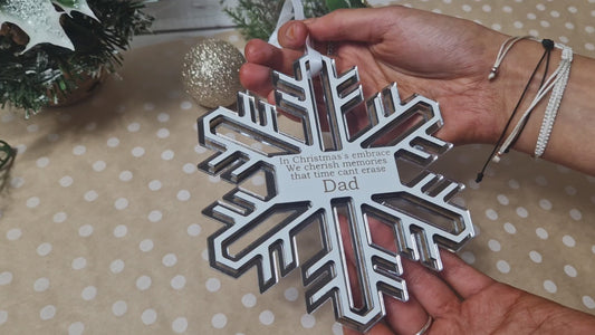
The snowflake ornament at pixel (332, 189) — depth?
Options: 40.8 centimeters | 130.1 centimeters | 72.9 centimeters
=> 40.8 centimeters
the snowflake ornament at pixel (332, 189) how wide
Options: 8.1 centimeters | 13.1 centimeters
=> 13.1 centimeters
